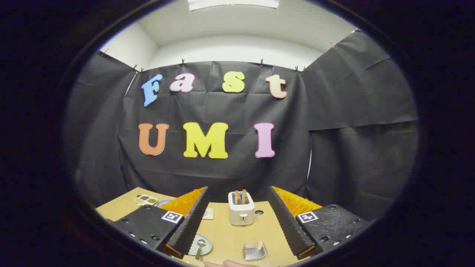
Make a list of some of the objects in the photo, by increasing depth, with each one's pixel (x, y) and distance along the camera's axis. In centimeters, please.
white toaster: [242, 214], 43.1 cm
orange letter: [144, 128], 79.7 cm
blue letter: [151, 86], 82.0 cm
purple letter: [184, 82], 87.2 cm
yellow letter: [215, 138], 88.1 cm
purple letter: [264, 150], 89.7 cm
yellow letter: [233, 83], 93.0 cm
orange letter: [275, 82], 96.0 cm

